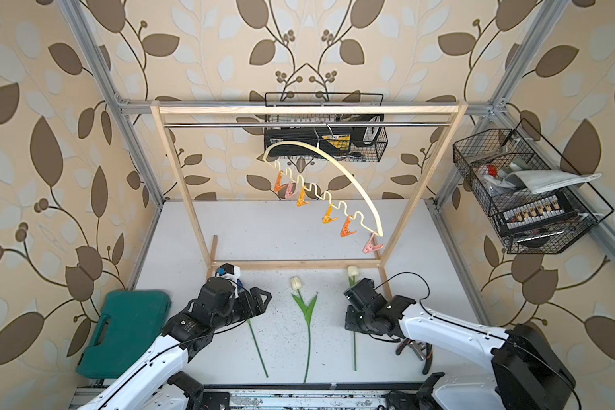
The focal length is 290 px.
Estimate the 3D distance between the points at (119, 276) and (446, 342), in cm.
96.2
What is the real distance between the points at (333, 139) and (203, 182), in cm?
58.9
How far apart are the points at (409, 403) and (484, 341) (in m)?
0.389
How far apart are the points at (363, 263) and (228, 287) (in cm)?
54.6
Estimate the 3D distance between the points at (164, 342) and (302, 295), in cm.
50.3
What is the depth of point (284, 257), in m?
1.061
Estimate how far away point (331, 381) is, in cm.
80.2
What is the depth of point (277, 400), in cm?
77.3
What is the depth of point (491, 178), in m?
0.781
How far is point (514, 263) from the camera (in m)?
0.879
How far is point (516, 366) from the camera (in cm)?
42.4
